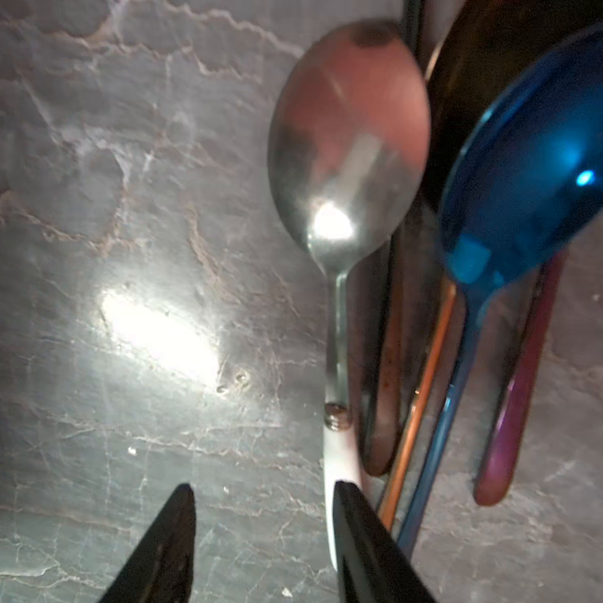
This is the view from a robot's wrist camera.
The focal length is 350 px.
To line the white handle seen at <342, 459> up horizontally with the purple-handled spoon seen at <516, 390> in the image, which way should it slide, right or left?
Right

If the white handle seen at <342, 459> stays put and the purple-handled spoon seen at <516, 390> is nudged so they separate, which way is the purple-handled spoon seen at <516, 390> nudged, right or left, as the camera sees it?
Right

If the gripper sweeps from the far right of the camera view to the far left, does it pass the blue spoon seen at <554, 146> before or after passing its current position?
Before

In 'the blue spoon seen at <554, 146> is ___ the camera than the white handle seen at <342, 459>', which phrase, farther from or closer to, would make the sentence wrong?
Farther from

